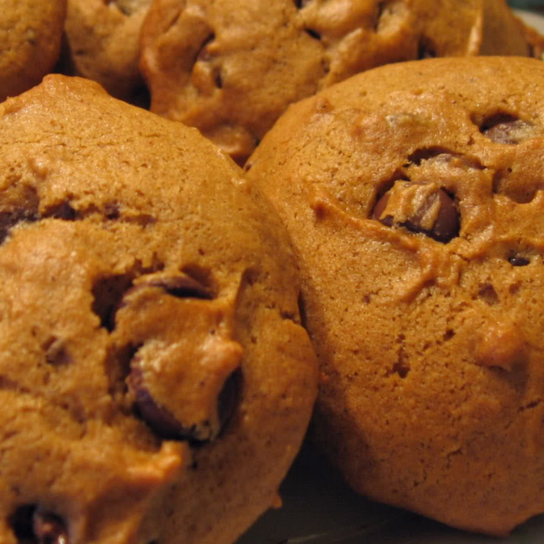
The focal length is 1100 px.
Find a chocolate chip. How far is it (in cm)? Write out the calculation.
Pixel: (169, 420)
Edges: (133, 406), (235, 410)
Size in pixels = sqrt((235 - 133)^2 + (410 - 406)^2) = 102 px
True size ≈ 1.2 cm
Distance from the camera = focal length * true size / size in pixels = 1100 * 1.2 / 102 = 12.9 cm
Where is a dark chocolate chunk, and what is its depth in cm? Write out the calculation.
Pixel: (421, 212)
Edges: (376, 202), (459, 221)
Size in pixels = sqrt((459 - 376)^2 + (221 - 202)^2) = 85 px
True size ≈ 1.2 cm
Distance from the camera = focal length * true size / size in pixels = 1100 * 1.2 / 85 = 15.5 cm
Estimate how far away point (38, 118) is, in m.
0.153
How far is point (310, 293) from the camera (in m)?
0.150
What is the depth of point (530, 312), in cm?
14.2
